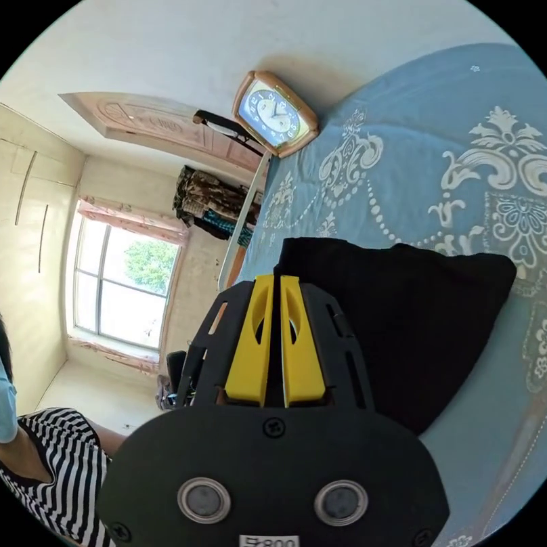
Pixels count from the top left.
lens-to-spot at pixel (355, 151) distance: 0.4 m
estimated 3D distance, the spot at pixel (122, 224) to the spot at pixel (131, 398): 3.5 m
depth reading for the spot at pixel (131, 398): 2.8 m
the spot at pixel (339, 223) camera distance: 0.4 m
range to the spot at pixel (147, 138): 1.5 m
camera-to-spot at pixel (122, 224) distance: 2.5 m
depth to the spot at pixel (155, 323): 3.3 m
